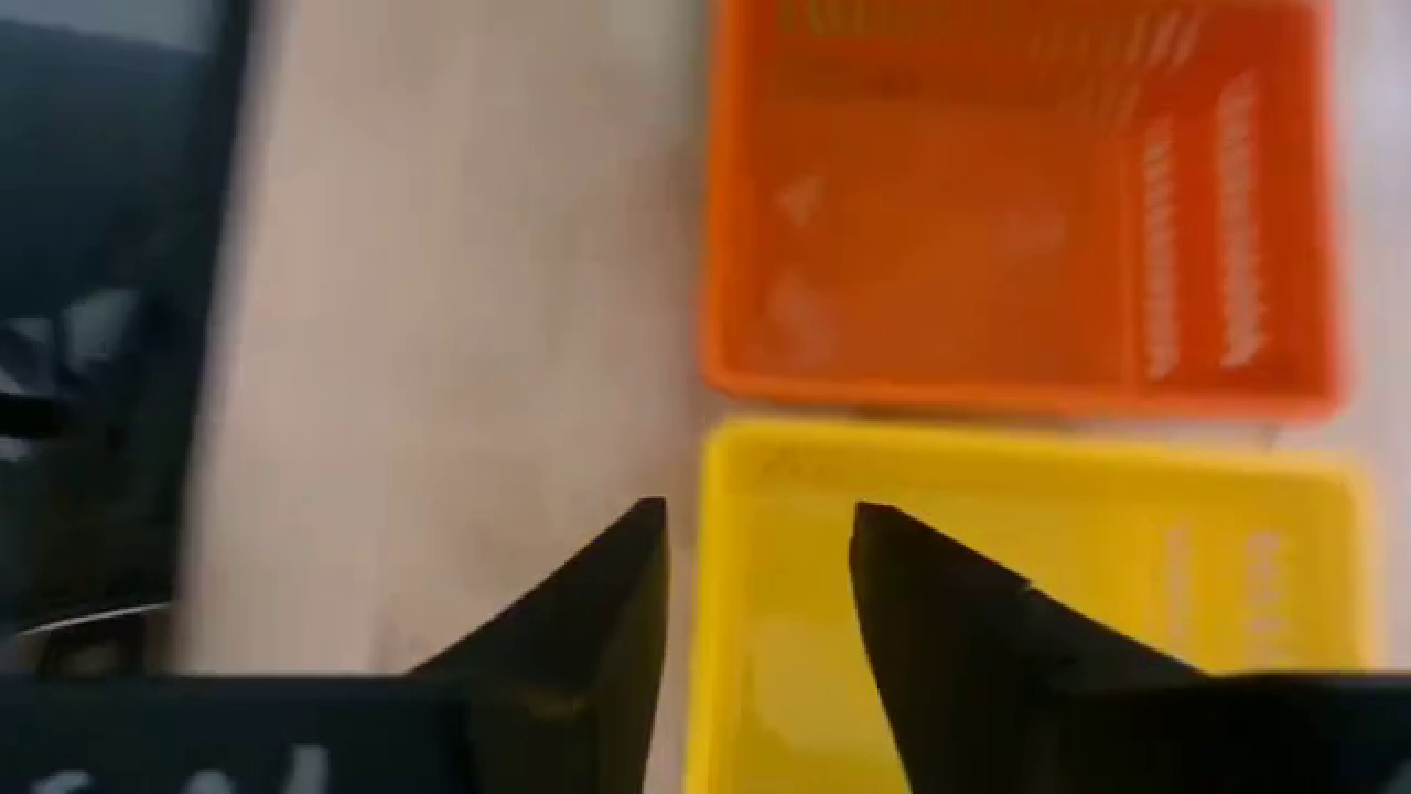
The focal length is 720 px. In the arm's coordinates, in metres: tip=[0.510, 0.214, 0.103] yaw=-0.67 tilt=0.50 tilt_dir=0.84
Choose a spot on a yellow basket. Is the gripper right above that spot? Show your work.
Yellow basket: pixel (1198, 548)
Going straight down, the gripper lands at: (742, 516)
Gap right in the picture ≈ 0.135 m
Gap up in the picture ≈ -0.011 m
Picture right, in the arm's axes = (cos(yaw), sin(yaw)) = (cos(-0.67), sin(-0.67)) = (0.784, -0.621)
Picture up, in the arm's axes = (-sin(yaw), cos(yaw)) = (0.621, 0.784)
Move = gap right × picture right + gap up × picture up = 0.135 × (0.784, -0.621) + (-0.011) × (0.621, 0.784) = (0.099, -0.092) m
Goal = tip + move = (0.510, 0.214) + (0.099, -0.092) = (0.609, 0.122) m
Distance to move = √(0.099² + (-0.092)²) = 0.135 m
Lined up (within 0.02 m)? 0.135 ≥ 0.02, so no
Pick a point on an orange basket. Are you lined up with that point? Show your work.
Orange basket: pixel (1021, 234)
Going straight down, the gripper lands at: (742, 516)
Gap right in the picture ≈ 0.096 m
Gap up in the picture ≈ 0.087 m
Picture right, in the arm's axes = (cos(yaw), sin(yaw)) = (cos(-0.67), sin(-0.67)) = (0.784, -0.621)
Picture up, in the arm's axes = (-sin(yaw), cos(yaw)) = (0.621, 0.784)
Move = gap right × picture right + gap up × picture up = 0.096 × (0.784, -0.621) + 0.087 × (0.621, 0.784) = (0.129, 0.009) m
Goal = tip + move = (0.510, 0.214) + (0.129, 0.009) = (0.639, 0.223) m
Distance to move = √(0.129² + 0.009²) = 0.129 m
Lined up (within 0.02 m)? 0.129 ≥ 0.02, so no
